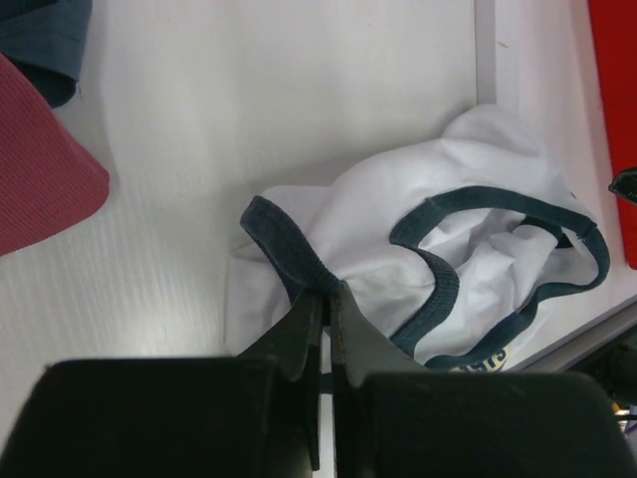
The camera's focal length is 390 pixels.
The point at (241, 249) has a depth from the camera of 23.6 centimeters.
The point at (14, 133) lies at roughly 14.6 centimeters from the camera.
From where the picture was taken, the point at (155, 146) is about 21.0 centimeters away.
